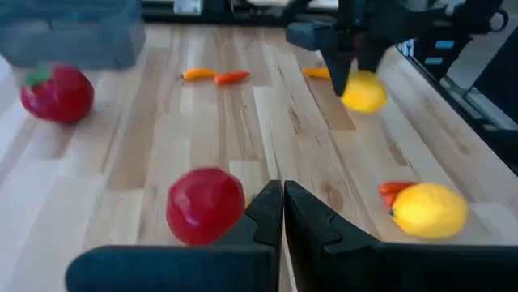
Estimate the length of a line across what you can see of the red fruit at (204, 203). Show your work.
Physical size ≈ 6.5 cm
Opposite edges: (171, 230), (235, 179)
Size in pixels = √((235 - 171)² + (230 - 179)²) = 82 px
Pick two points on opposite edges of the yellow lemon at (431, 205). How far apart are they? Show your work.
Physical size ≈ 5.1 cm
Opposite edges: (421, 237), (438, 185)
Size in pixels = √((438 - 421)² + (237 - 185)²) = 55 px
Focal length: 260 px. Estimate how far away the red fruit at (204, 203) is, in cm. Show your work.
Depth = focal length · physical size / size in pixels = 260 · 6.5 / 82 = 20.6 cm
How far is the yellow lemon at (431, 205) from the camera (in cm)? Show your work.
Depth = focal length · physical size / size in pixels = 260 · 5.1 / 55 = 24.1 cm
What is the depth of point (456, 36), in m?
0.603
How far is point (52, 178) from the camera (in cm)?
26.5
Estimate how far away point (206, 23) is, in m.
0.523
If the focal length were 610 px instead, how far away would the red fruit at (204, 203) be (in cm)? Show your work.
Depth = focal length · physical size / size in pixels = 610 · 6.5 / 82 = 48.4 cm
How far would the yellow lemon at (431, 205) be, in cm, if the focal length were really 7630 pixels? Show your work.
Depth = focal length · physical size / size in pixels = 7630 · 5.1 / 55 = 707.5 cm
